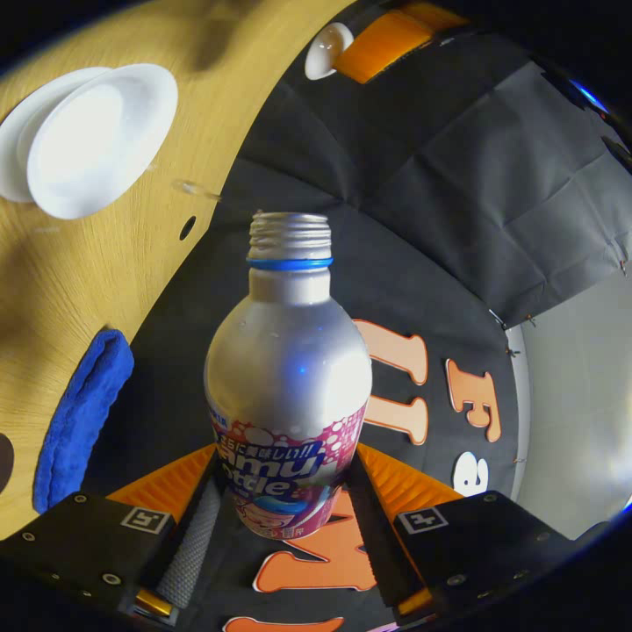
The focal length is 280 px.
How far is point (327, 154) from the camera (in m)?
0.664
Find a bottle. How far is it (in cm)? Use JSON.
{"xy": [286, 371], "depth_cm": 8.3}
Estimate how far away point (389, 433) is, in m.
0.540
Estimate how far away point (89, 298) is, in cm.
28.7
